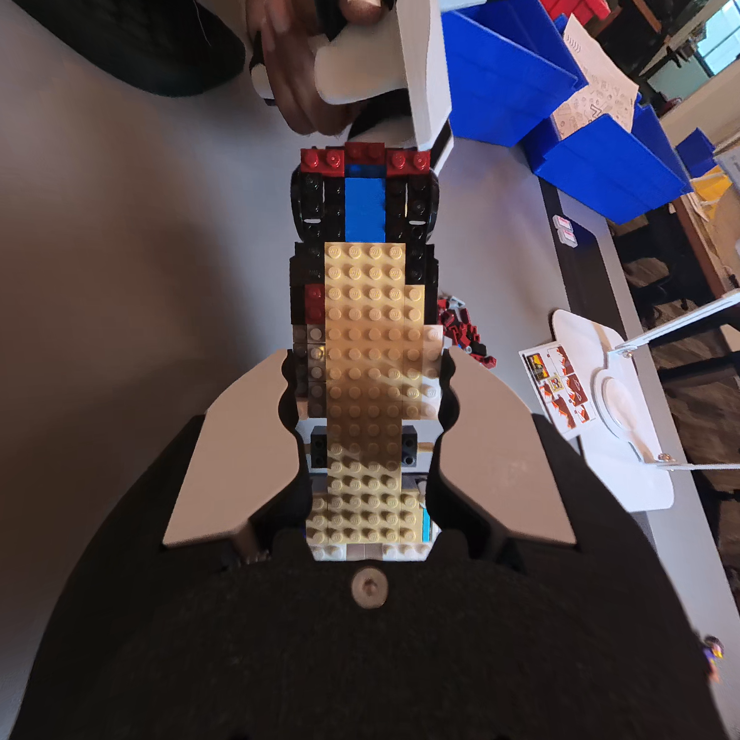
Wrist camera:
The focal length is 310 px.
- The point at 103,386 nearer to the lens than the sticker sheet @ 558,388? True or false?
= True.
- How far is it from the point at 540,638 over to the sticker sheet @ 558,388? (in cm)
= 33.3
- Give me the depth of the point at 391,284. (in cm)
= 12.2
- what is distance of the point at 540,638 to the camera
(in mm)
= 44
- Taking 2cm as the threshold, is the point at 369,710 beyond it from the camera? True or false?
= True.
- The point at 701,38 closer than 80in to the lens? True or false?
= False.
